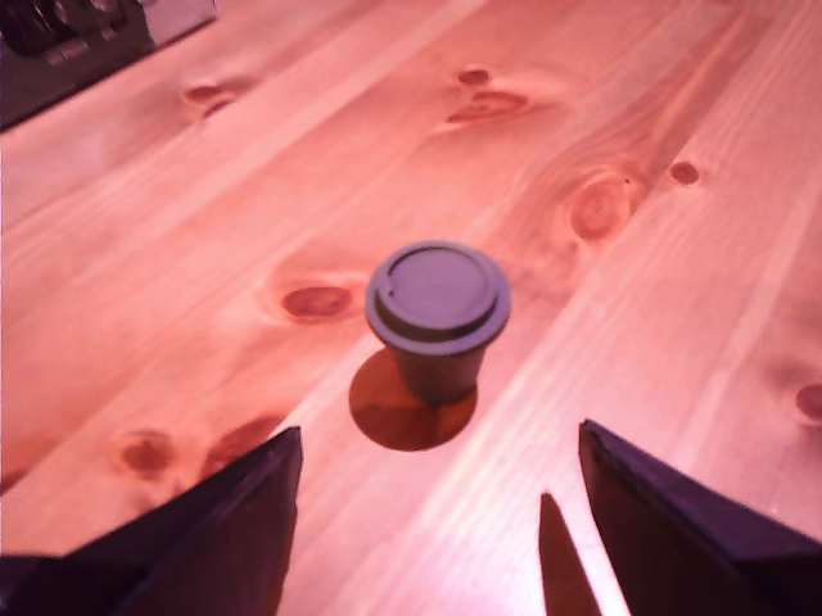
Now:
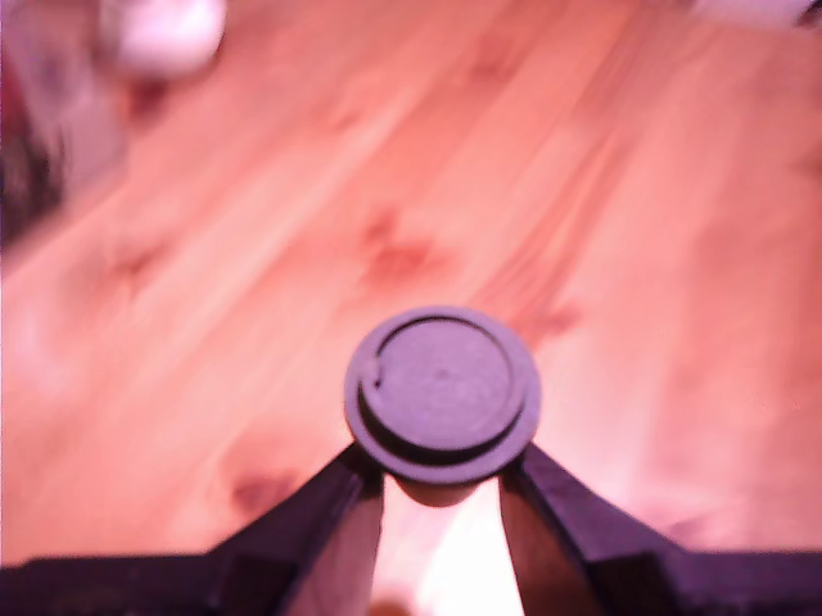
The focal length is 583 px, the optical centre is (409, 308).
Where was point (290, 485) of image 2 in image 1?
[350, 297]
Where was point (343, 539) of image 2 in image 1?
on the gripper
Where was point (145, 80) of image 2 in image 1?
out of view
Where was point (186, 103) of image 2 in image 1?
out of view
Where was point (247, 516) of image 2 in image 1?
[298, 321]
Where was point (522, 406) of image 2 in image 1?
moved
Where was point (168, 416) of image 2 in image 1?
[225, 224]
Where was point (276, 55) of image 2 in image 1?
out of view
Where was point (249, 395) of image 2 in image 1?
[314, 213]
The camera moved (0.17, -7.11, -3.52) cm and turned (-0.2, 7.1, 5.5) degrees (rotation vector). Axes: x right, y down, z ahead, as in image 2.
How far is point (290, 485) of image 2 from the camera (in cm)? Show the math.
Same point in image 1: (350, 297)
Lens distortion: small
Without the rotation = (350, 297) rotated by (0.2, -7.1, -5.5) degrees = (275, 304)
Shift in y = 304 - 485 = -181 px
Pixels from centre = 304 - 308 = -4 px
Depth = (focal length * move down - pixels from centre * move ahead) / shift = (583 * (-7.11) - (-4) * (-3.52)) / (-181) = (-4145.13 - 14.08) / (-181) = -4159.21 / (-181) = 23.0 cm
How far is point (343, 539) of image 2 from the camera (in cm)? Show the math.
Same point in image 1: it moves with the camera, so can't triangulate
Estimated depth ~ 9.5 cm
